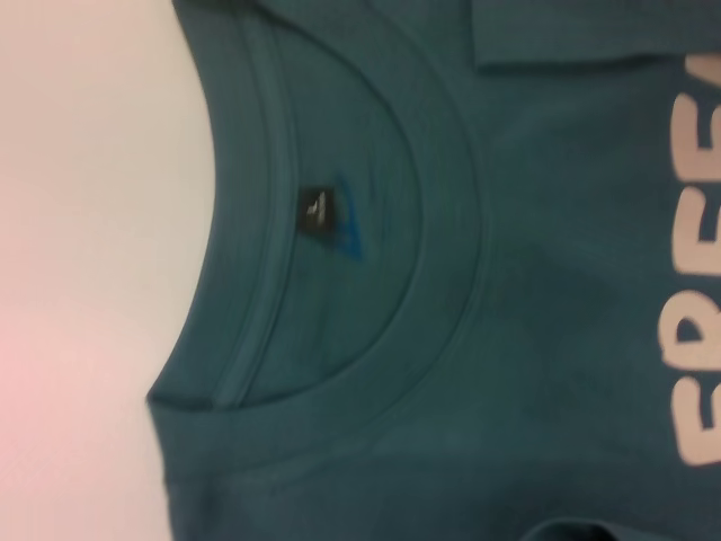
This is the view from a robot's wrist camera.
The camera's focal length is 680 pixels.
In terms of distance to the camera, which is greater: the point at [147, 337] or the point at [641, 52]?
[1] the point at [147, 337]
[2] the point at [641, 52]
Answer:
[2] the point at [641, 52]
The point at [607, 78] — depth?
[1] 403 mm
[2] 286 mm
Answer:
[2] 286 mm
is the camera less than 530 mm away from the point at [251, 159]
[1] No
[2] Yes
Answer:
[2] Yes
Give me the depth of the point at [335, 322].
[1] 143 mm
[2] 253 mm
Answer:
[2] 253 mm
Pick the nearer of the point at [295, 467] and the point at [648, 247].
[1] the point at [295, 467]
[2] the point at [648, 247]
Answer:
[1] the point at [295, 467]
Measure the point at [295, 467] to the point at [648, 247], straight line.
[1] 82 mm
[2] 117 mm
[3] 57 mm
[4] 168 mm
Answer:
[4] 168 mm
